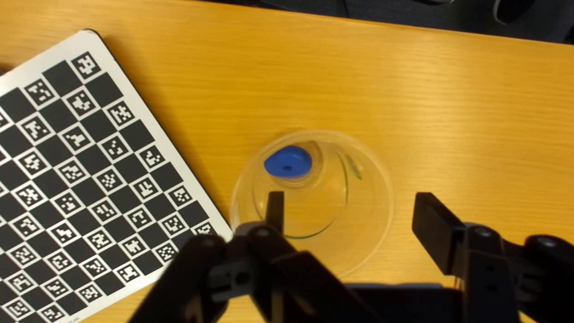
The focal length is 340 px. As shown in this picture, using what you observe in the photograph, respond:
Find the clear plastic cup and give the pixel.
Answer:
[370,207]

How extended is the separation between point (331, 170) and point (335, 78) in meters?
0.079

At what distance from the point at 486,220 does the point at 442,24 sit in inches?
33.51

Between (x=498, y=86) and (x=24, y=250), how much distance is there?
16.82 inches

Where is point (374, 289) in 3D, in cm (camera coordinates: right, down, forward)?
(2.5, 3.6, 9.4)

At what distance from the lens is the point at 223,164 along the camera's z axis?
0.290 metres

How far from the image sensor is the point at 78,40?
238mm

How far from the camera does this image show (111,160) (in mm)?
267

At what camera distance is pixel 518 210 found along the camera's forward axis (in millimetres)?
324

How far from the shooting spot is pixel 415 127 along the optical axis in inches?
11.59

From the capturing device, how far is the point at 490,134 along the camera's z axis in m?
0.302

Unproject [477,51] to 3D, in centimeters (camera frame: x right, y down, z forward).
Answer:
(16.0, -9.2, 28.1)

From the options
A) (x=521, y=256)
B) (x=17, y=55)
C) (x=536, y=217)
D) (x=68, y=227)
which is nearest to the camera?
(x=521, y=256)

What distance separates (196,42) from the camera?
263 millimetres

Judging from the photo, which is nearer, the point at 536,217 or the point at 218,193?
the point at 218,193

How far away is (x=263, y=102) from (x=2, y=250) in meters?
0.249

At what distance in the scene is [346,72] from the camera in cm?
27.8

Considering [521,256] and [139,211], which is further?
[139,211]

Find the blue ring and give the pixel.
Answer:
(288,162)

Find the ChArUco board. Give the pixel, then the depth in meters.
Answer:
(96,180), 0.271 meters
